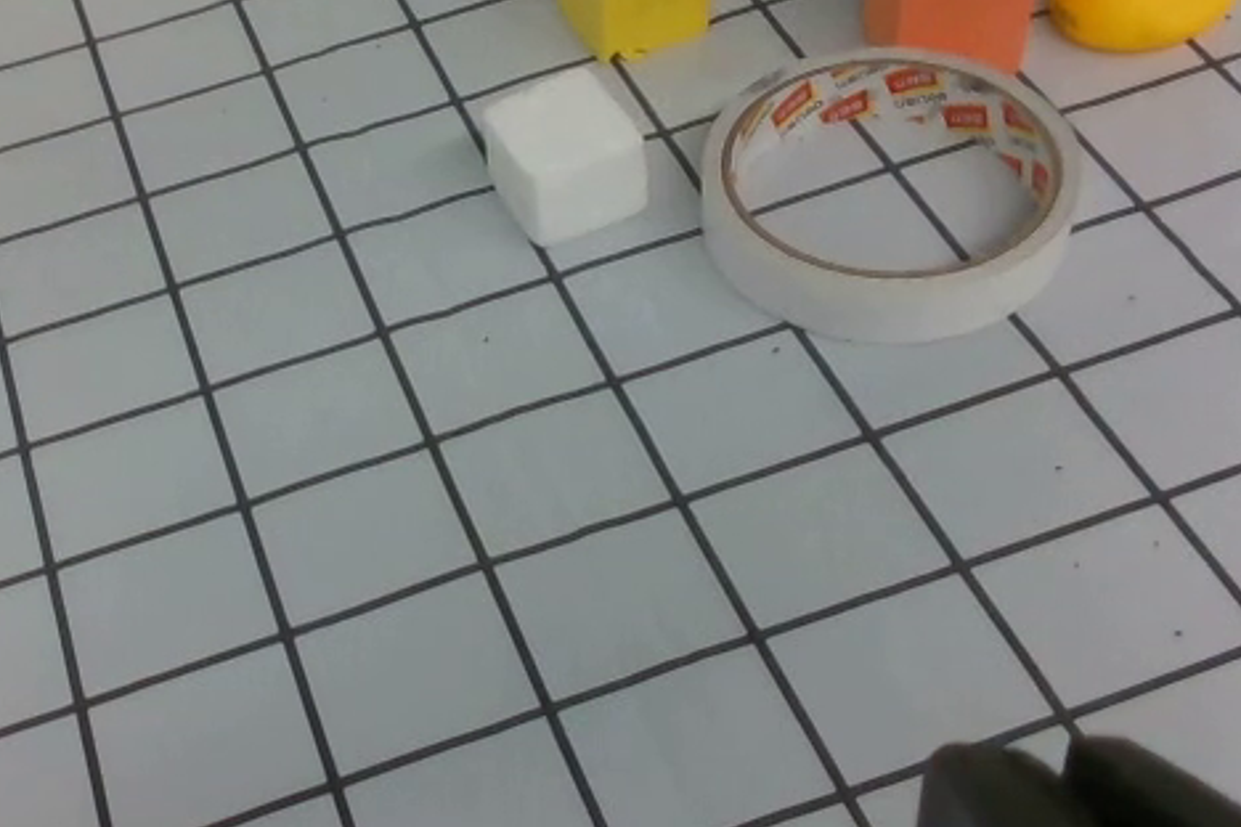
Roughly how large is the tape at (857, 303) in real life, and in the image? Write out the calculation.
Physical size ≈ 8.8 cm
Edge pixels: (704, 181), (1071, 209)
Size in pixels = √((1071 − 704)² + (209 − 181)²) = 368 px
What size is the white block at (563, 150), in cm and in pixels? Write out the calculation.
Physical size ≈ 4.2 cm
Edge pixels: (537, 82), (593, 228)
Size in pixels = √((593 − 537)² + (228 − 82)²) = 156 px
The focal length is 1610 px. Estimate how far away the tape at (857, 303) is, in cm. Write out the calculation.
Depth = focal length × physical size ÷ size in pixels = 1610 × 8.8 ÷ 368 = 38.5 cm
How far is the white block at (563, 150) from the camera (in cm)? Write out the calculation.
Depth = focal length × physical size ÷ size in pixels = 1610 × 4.2 ÷ 156 = 43.3 cm
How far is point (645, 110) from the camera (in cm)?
46.1
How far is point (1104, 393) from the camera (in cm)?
37.9
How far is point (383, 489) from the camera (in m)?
0.39
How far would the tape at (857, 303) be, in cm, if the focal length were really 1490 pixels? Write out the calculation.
Depth = focal length × physical size ÷ size in pixels = 1490 × 8.8 ÷ 368 = 35.6 cm
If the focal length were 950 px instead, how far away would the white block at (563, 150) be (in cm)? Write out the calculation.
Depth = focal length × physical size ÷ size in pixels = 950 × 4.2 ÷ 156 = 25.6 cm
